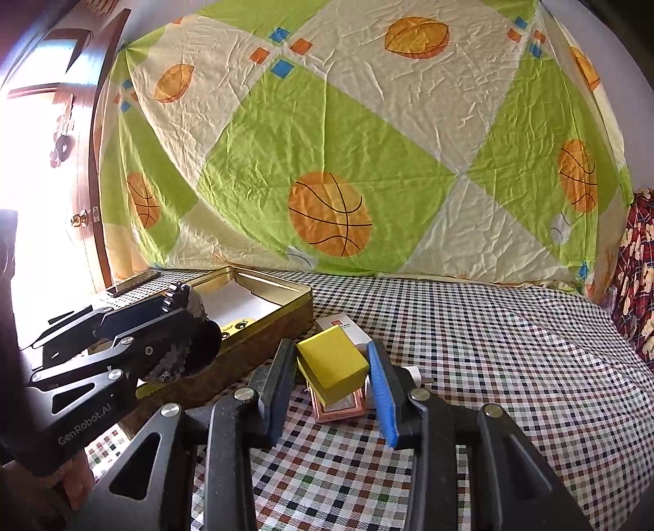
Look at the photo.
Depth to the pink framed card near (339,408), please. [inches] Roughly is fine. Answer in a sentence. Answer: The pink framed card near (339,408) sits 7 in from the camera.
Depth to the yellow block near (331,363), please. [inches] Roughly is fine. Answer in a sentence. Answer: The yellow block near (331,363) sits 4 in from the camera.
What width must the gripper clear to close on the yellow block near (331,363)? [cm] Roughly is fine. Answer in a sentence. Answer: The yellow block near (331,363) is roughly 3 cm across.
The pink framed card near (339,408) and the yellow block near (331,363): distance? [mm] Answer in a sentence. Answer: Between the pink framed card near (339,408) and the yellow block near (331,363), the distance is 98 mm.
